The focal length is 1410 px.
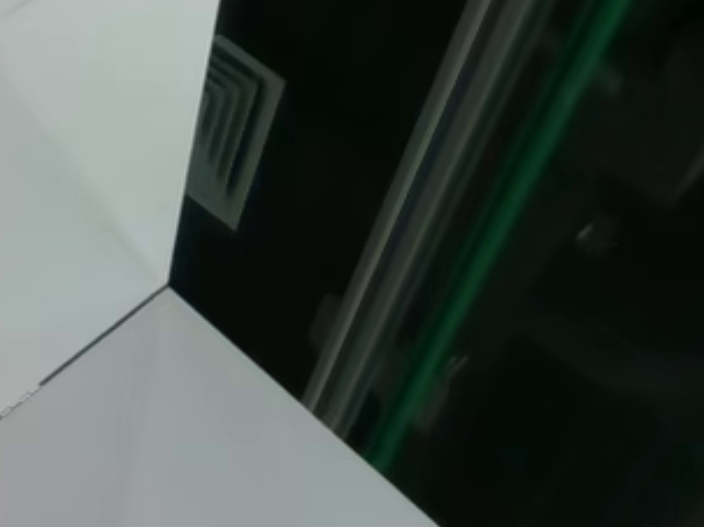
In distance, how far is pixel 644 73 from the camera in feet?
8.196

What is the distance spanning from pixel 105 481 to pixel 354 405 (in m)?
2.078

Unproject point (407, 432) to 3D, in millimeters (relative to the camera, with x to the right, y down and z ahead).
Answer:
(129, 396, 3328)

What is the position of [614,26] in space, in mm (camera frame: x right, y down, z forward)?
(421, -384, 2353)

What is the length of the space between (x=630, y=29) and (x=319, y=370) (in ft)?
3.385

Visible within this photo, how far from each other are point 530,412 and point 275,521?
2.127 meters

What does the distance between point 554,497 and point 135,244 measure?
2.350 meters

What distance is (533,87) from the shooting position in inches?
98.31

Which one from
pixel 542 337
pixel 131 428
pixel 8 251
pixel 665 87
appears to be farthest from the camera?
pixel 542 337

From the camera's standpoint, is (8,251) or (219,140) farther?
(219,140)

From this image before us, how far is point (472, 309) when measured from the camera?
3.007m

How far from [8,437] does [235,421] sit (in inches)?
7.18

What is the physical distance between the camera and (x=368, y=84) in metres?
2.793

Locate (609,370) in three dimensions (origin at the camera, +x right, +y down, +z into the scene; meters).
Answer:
(0.520, 0.218, 2.954)

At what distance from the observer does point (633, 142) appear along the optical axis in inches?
102.25

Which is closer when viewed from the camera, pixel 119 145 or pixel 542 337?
pixel 119 145

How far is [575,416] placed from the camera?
308.1cm

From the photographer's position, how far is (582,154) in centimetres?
264.4

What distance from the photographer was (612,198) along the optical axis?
2.692 metres

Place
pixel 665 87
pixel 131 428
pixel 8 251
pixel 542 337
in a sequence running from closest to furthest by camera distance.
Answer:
pixel 8 251 → pixel 131 428 → pixel 665 87 → pixel 542 337

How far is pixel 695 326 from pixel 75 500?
1.940 metres

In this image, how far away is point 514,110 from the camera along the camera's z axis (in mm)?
2531

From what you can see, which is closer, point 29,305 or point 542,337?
point 29,305
